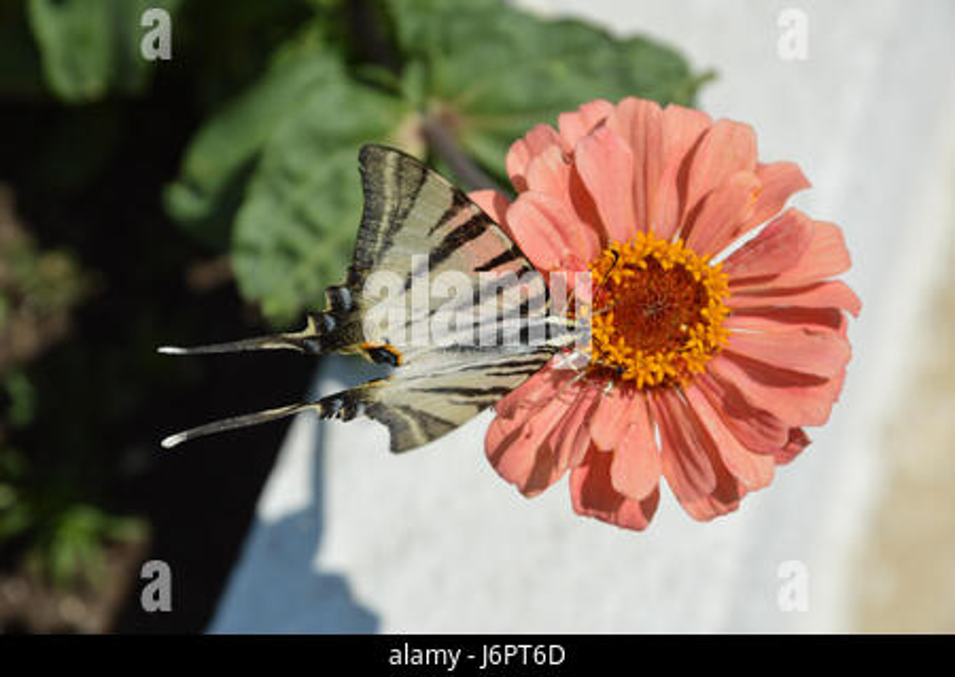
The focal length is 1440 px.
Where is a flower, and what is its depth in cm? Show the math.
Pixel: (671, 310)
Edges: (658, 107), (697, 518)
Apparent span = √((697 - 658)² + (518 - 107)²) = 413 px
Real span ≈ 4.2 cm
Distance from the camera = focal length · real span / apparent span = 1440 · 4.2 / 413 = 14.6 cm
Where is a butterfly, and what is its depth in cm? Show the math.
Pixel: (419, 366)
Edges: (164, 446), (516, 247)
Apparent span = √((516 - 164)² + (446 - 247)²) = 404 px
Real span ≈ 4.0 cm
Distance from the camera = focal length · real span / apparent span = 1440 · 4.0 / 404 = 14.3 cm
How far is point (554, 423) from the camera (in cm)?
14.4
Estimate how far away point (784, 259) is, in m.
0.142
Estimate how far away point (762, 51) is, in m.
0.220
